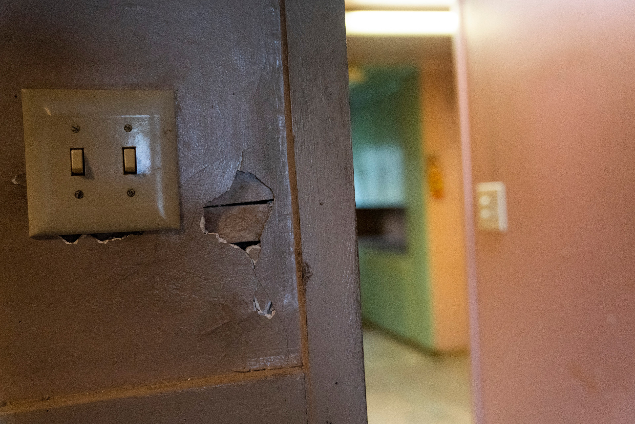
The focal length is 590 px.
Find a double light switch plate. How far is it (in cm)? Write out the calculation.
Pixel: (99, 161)
Opposite edges: (25, 145), (177, 177)
Span in pixels = √((177 − 25)² + (177 − 145)²) = 155 px
Physical span ≈ 11.7 cm
Distance = focal length × physical span ÷ span in pixels = 590 × 11.7 ÷ 155 = 44.5 cm
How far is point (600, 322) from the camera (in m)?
0.645
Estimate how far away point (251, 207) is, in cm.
45.8
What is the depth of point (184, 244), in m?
0.452
